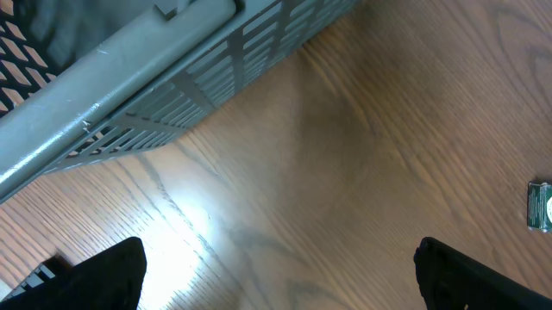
(1) Check: the grey basket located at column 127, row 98 lies to the left of the end effector?
[A] No [B] Yes
Solution: B
(2) Check: the green packet lies to the left of the end effector?
[A] Yes [B] No
Solution: B
(3) how far ahead of the gripper tips is the grey basket along its axis
[A] 4.7 cm [B] 6.9 cm [C] 10.0 cm
Solution: A
(4) How much up-down offset separates the grey basket from the TCP's approach line in the tool frame?
[A] 4.2 cm up [B] 4.2 cm down
Solution: A
(5) tcp to the green packet along the approach axis, how far
[A] 24.3 cm [B] 11.2 cm
Solution: A
